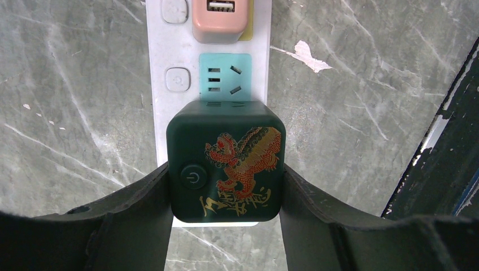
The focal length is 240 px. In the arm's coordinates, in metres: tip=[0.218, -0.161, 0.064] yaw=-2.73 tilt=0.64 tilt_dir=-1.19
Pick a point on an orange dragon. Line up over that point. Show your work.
Orange dragon: at (243, 157)
Spot straight below the gripper: (228, 165)
Error right in the image ~ 0.007 m
Error up in the image ~ 0.016 m
Image right, in the arm's axes = (cos(yaw), sin(yaw)) = (cos(-2.73), sin(-2.73)) = (-0.916, -0.400)
Image up, in the arm's axes = (-sin(yaw), cos(yaw)) = (0.400, -0.916)
Move = error right * image right + error up * image up = 0.007 * (-0.916, -0.400) + 0.016 * (0.400, -0.916) = (0.000, -0.017) m
New position = tip + move = (0.218, -0.161) + (0.000, -0.017) = (0.218, -0.178) m
Distance to move = sqrt(0.000**2 + (-0.017)**2) = 0.017 m
Lined up to begin with (within 0.02 m)? 0.017 < 0.02, so yes
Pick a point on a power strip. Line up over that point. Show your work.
Power strip: at (177, 50)
Spot straight below the gripper: (228, 165)
Error right in the image ~ -0.033 m
Error up in the image ~ 0.069 m
Image right, in the arm's axes = (cos(yaw), sin(yaw)) = (cos(-2.73), sin(-2.73)) = (-0.916, -0.400)
Image up, in the arm's axes = (-sin(yaw), cos(yaw)) = (0.400, -0.916)
Move = error right * image right + error up * image up = -0.033 * (-0.916, -0.400) + 0.069 * (0.400, -0.916) = (0.058, -0.050) m
New position = tip + move = (0.218, -0.161) + (0.058, -0.050) = (0.276, -0.211) m
Distance to move = sqrt(0.058**2 + (-0.050)**2) = 0.077 m
Lined up to begin with (within 0.02 m)? 0.077 >= 0.02, so no
